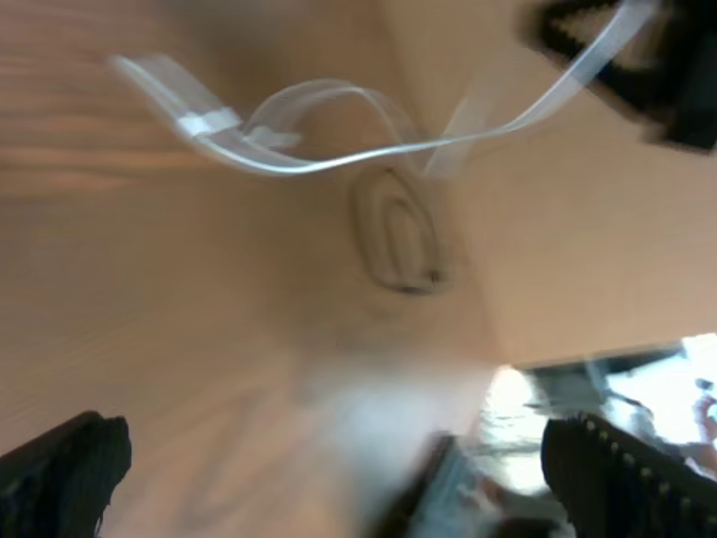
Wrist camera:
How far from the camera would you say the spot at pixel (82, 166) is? Close to 31.2 cm.
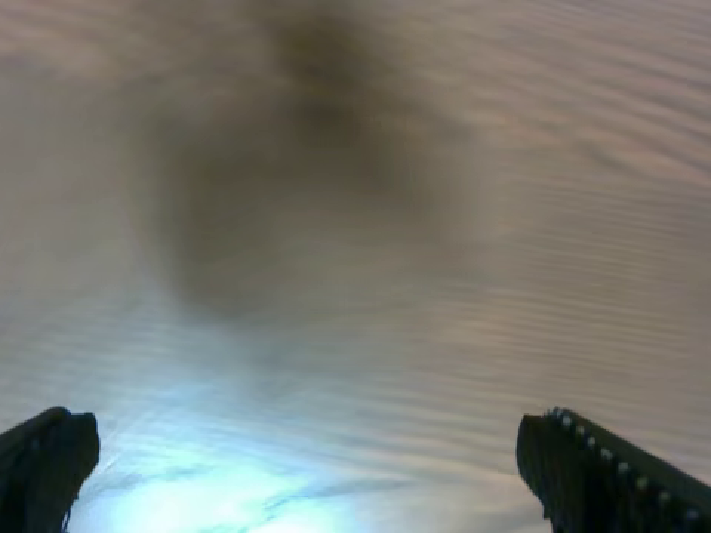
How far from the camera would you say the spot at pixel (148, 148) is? Close to 22.9 cm.
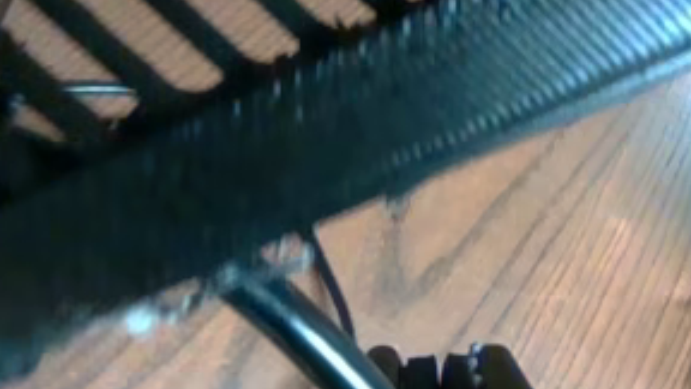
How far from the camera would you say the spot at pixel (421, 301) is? Close to 32.9 cm.
